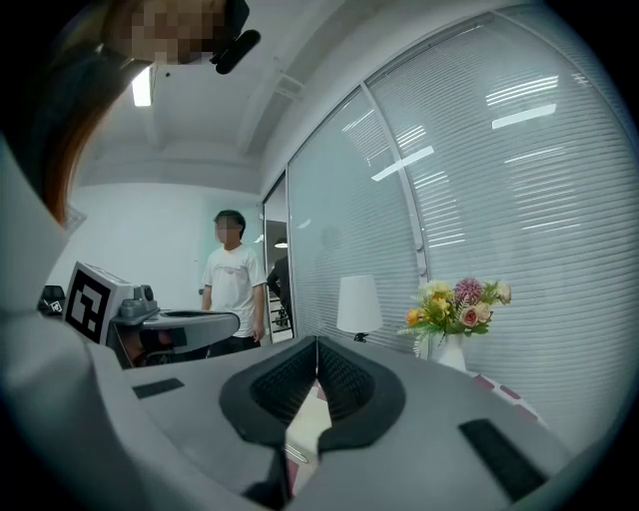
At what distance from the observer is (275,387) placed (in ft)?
0.202

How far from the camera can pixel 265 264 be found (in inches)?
89.02

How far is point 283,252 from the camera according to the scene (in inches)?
97.57

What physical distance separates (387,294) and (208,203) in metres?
2.459

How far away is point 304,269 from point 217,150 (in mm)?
2692

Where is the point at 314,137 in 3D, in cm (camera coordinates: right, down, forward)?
(-4.5, -111.5, 114.7)

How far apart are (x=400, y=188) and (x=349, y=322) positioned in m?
0.608

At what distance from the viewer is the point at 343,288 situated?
1.589 feet

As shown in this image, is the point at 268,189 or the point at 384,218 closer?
the point at 384,218

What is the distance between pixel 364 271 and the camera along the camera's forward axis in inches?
30.00

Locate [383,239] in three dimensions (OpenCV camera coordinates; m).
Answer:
(0.307, -0.099, 0.676)

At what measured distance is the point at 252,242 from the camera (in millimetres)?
2147

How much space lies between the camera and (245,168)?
224.7 cm

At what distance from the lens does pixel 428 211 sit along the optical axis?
504mm

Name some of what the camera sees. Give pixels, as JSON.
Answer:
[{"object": "white box", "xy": [305, 432]}]

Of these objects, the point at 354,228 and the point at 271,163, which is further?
the point at 271,163

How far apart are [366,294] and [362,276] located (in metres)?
0.057

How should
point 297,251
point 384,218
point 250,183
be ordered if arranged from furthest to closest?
point 250,183 > point 297,251 > point 384,218
